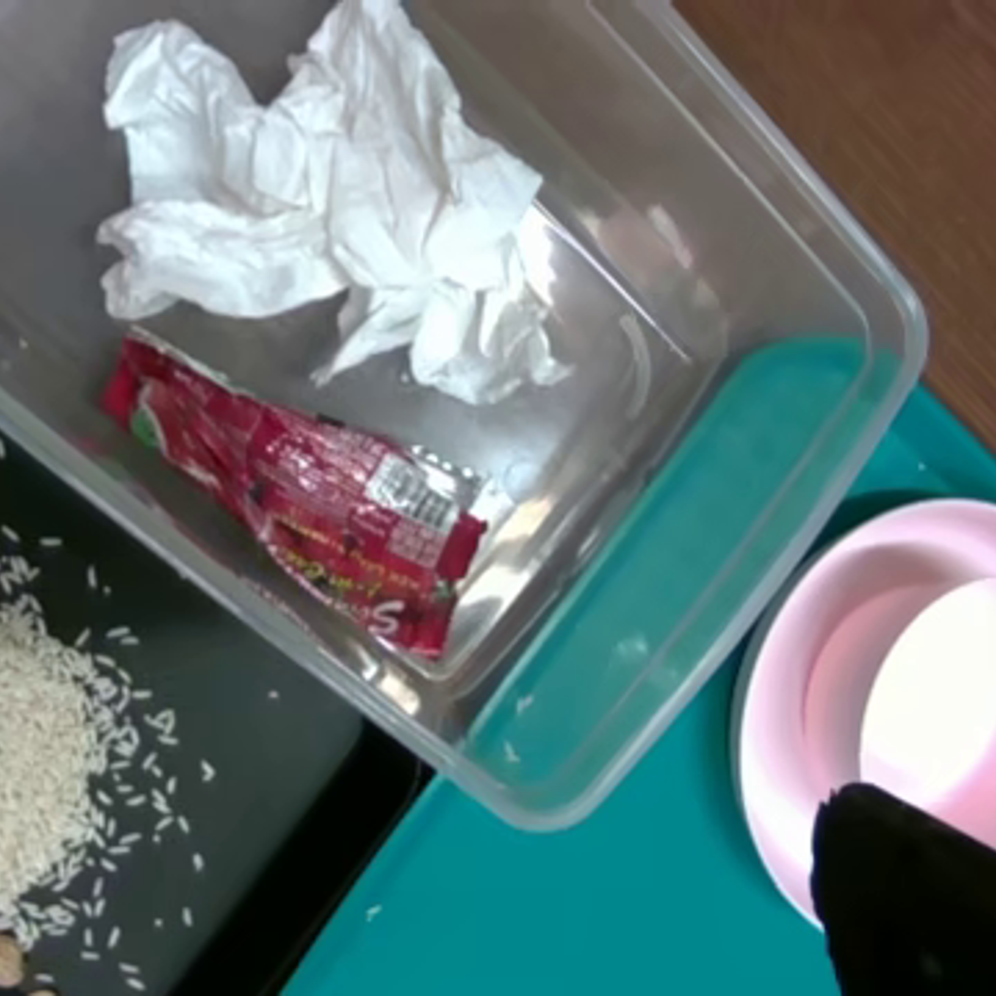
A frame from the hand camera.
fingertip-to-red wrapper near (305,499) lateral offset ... 2.8 cm to the left
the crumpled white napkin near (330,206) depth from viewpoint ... 26.2 cm
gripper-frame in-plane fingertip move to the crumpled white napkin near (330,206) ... 1.8 cm to the left, 3.4 cm up
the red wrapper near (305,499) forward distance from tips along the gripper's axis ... 19.7 cm
